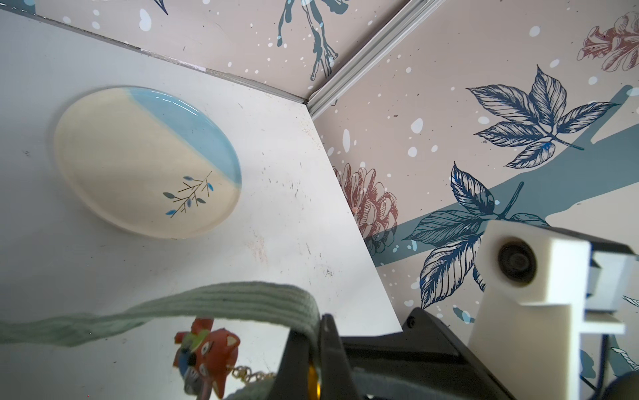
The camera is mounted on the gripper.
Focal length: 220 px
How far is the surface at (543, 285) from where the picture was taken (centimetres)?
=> The surface at (543, 285) sits about 9.7 centimeters away.
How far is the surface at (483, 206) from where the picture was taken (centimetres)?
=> The surface at (483, 206) sits about 51.1 centimeters away.
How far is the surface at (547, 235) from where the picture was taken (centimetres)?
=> The surface at (547, 235) sits about 9.8 centimeters away.
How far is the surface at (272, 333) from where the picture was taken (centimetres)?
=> The surface at (272, 333) sits about 32.3 centimeters away.
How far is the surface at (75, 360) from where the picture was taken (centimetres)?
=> The surface at (75, 360) sits about 18.9 centimeters away.
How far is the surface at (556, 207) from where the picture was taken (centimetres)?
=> The surface at (556, 207) sits about 44.2 centimeters away.
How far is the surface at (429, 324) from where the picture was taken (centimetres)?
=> I'd say 14.3 centimeters.
